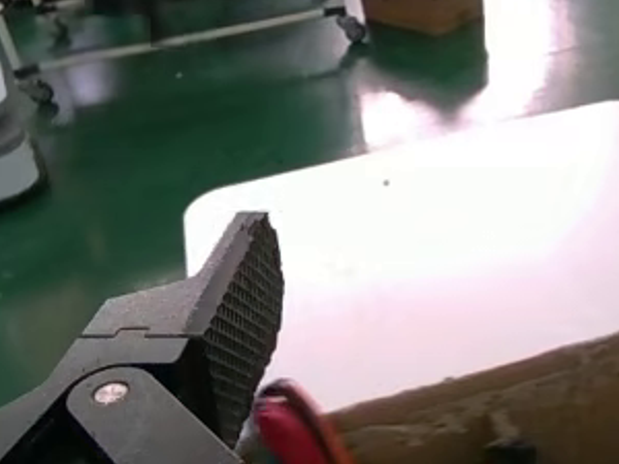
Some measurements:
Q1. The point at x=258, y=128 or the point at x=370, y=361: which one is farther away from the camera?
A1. point at x=258, y=128

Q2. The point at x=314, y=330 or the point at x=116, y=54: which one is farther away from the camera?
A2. point at x=116, y=54

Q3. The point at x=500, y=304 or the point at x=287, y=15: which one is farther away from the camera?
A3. point at x=287, y=15

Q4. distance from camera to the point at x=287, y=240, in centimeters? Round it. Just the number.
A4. 98

